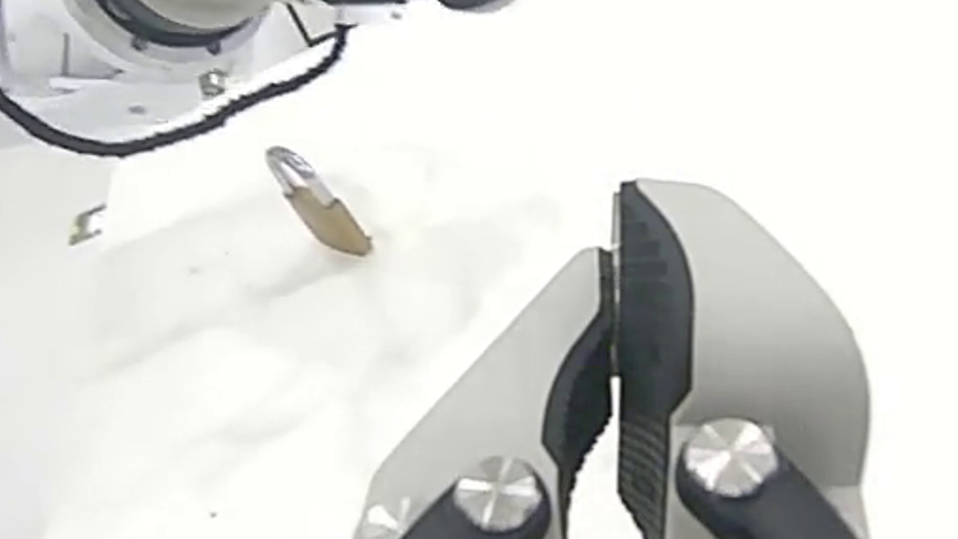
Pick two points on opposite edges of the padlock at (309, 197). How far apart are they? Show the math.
Real span ≈ 6.9 cm
Edges: (270, 151), (360, 257)
Apparent span = √((360 - 270)² + (257 - 151)²) = 139 px
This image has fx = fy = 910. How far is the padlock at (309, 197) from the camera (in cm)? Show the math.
Distance from the camera = focal length × real span / apparent span = 910 × 6.9 / 139 = 45.2 cm
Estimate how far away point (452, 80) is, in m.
0.56
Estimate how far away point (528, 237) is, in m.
0.42
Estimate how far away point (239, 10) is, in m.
0.27
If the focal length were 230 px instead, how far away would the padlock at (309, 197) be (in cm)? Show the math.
Distance from the camera = focal length × real span / apparent span = 230 × 6.9 / 139 = 11.4 cm
